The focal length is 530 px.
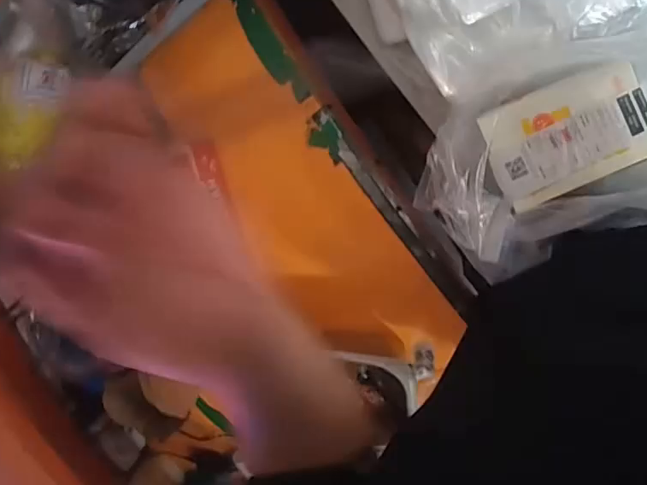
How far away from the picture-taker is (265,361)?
264 millimetres

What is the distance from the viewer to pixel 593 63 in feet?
1.567

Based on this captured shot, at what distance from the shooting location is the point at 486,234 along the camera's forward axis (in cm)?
36.0

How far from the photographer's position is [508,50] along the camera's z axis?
0.490m

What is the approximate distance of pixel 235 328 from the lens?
24.7 cm

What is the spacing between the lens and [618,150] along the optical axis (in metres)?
0.477
